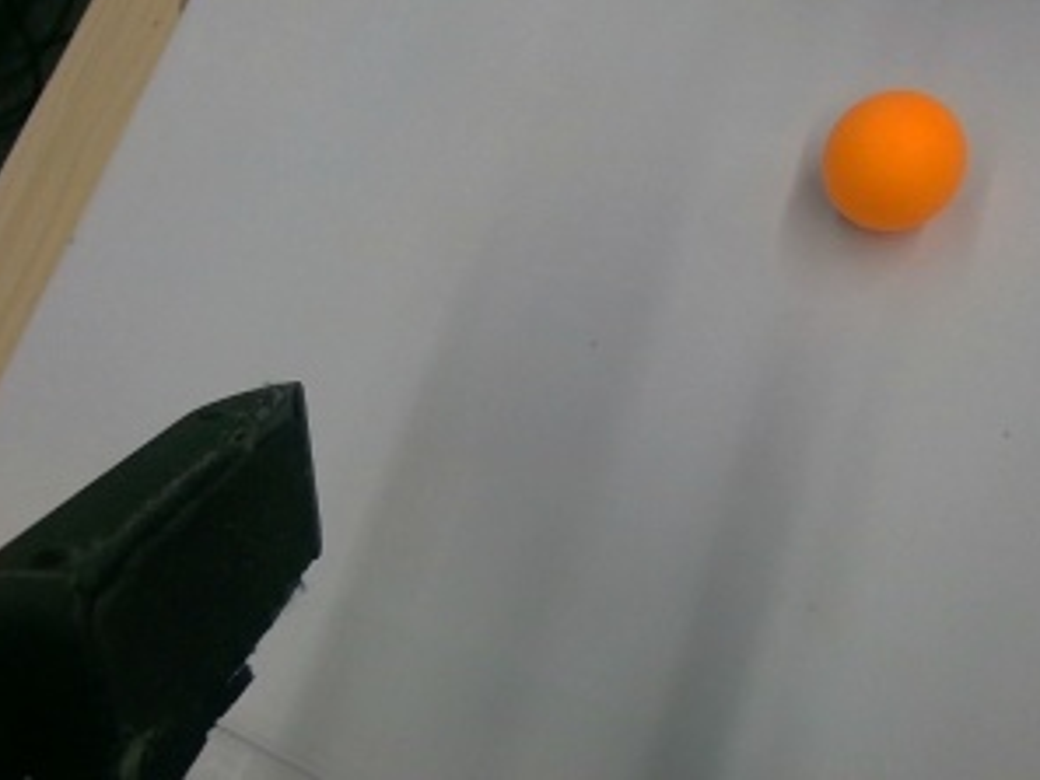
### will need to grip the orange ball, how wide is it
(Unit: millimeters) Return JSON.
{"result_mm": 38}

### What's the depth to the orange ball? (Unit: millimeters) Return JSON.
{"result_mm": 209}

